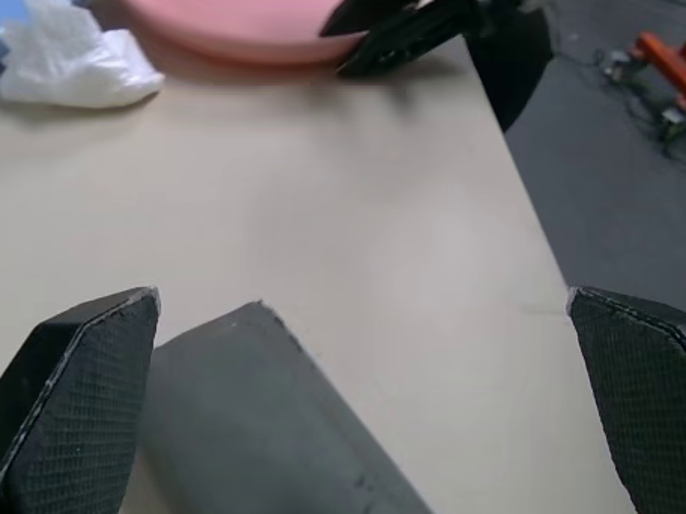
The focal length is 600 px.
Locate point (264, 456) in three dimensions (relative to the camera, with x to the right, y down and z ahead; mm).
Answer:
(-21, 53, 155)

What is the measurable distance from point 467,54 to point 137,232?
23.2 cm

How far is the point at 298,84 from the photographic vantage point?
1.065ft

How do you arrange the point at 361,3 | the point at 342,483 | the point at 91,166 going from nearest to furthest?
the point at 342,483, the point at 91,166, the point at 361,3

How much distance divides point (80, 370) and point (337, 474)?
99 mm

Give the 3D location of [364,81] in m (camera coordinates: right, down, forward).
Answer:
(0.012, -0.099, 0.334)

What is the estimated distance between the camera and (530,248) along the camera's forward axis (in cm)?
26.4

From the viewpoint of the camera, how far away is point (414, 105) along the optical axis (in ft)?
1.063

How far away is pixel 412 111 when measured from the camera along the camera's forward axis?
0.321m

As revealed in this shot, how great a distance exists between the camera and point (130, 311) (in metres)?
0.088

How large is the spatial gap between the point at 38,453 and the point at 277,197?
211 millimetres

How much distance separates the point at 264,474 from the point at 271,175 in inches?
6.11

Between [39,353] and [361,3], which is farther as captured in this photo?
[361,3]

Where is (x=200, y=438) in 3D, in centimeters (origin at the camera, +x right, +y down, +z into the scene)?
(-3.9, 4.9, 15.9)

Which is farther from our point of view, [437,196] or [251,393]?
[437,196]

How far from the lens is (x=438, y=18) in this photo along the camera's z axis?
32.0cm

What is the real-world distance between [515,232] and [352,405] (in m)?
0.117

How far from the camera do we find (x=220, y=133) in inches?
11.42

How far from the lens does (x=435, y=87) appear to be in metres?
0.338

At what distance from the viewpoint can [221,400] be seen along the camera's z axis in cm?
16.5

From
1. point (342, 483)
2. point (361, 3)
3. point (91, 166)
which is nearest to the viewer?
point (342, 483)

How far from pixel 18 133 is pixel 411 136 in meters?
0.192

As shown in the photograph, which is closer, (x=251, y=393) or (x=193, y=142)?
(x=251, y=393)
